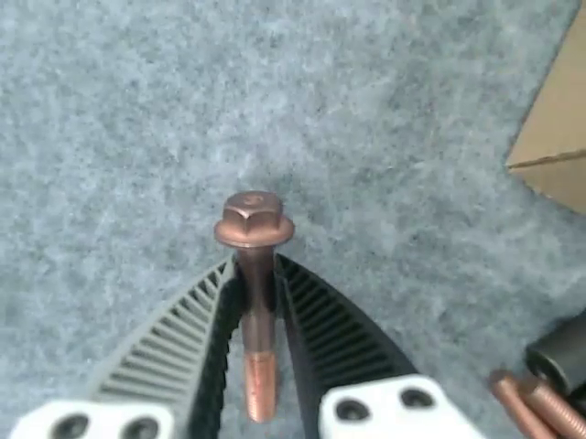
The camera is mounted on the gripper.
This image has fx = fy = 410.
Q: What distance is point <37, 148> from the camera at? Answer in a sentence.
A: Seen from the camera, point <37, 148> lies at a depth of 0.126 m.
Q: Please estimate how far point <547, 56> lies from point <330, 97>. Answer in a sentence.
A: The real-world distance between point <547, 56> and point <330, 97> is approximately 0.077 m.
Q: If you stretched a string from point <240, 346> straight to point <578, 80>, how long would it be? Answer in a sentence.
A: The estimated distance from point <578, 80> to point <240, 346> is 0.132 m.
